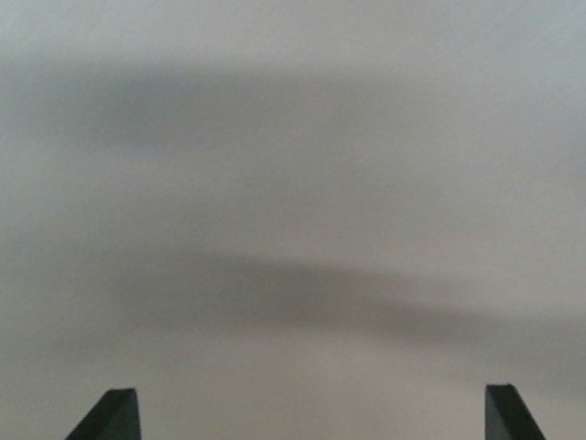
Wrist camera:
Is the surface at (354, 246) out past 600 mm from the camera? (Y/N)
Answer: N.
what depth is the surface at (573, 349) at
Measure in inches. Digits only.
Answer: 9.2
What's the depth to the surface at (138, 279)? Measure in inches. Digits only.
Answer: 10.4
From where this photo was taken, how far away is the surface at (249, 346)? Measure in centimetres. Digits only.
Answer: 26.2
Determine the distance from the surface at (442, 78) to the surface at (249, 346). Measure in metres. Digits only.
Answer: 0.140
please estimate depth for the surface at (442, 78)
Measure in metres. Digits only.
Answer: 0.214
